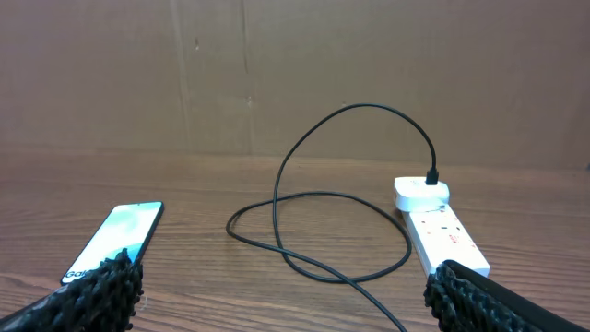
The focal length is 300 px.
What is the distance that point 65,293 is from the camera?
2.66 inches

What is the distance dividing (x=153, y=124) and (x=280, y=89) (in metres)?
0.300

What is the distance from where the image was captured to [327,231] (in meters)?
0.412

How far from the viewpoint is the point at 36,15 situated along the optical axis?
1.977 feet

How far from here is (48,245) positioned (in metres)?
0.391

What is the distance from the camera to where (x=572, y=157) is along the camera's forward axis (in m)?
0.569

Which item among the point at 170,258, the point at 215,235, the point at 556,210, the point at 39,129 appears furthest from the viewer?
the point at 39,129

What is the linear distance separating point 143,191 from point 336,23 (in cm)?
45.3

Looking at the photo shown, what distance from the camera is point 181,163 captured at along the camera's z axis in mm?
622

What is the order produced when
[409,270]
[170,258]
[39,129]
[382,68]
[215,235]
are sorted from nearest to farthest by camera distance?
1. [409,270]
2. [170,258]
3. [215,235]
4. [382,68]
5. [39,129]

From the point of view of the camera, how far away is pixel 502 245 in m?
0.378

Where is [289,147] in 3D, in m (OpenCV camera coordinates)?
(-0.007, -0.037, 0.642)

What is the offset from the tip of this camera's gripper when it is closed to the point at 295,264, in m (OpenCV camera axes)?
(0.004, 0.084, 0.261)

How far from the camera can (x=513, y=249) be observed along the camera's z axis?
0.371 meters

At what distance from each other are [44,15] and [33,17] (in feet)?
0.086

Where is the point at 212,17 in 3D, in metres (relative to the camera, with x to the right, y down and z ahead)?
(-0.150, -0.276, 0.560)

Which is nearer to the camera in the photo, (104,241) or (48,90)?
(104,241)

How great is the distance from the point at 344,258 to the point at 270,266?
3.53 inches

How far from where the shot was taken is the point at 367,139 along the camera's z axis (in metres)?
0.612

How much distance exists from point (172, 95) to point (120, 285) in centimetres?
61.4

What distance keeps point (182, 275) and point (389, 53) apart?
1.607ft

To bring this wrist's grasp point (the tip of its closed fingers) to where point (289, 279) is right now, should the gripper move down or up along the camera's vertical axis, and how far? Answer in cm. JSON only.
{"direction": "down", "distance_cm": 9.5}

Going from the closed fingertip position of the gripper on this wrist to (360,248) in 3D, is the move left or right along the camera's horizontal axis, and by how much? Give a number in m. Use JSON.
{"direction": "right", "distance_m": 0.088}

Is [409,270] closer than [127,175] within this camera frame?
Yes

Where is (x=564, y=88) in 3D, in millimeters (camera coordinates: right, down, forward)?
(481, -135, 523)

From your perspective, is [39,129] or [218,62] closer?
[218,62]

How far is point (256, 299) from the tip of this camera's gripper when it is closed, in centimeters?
24.3
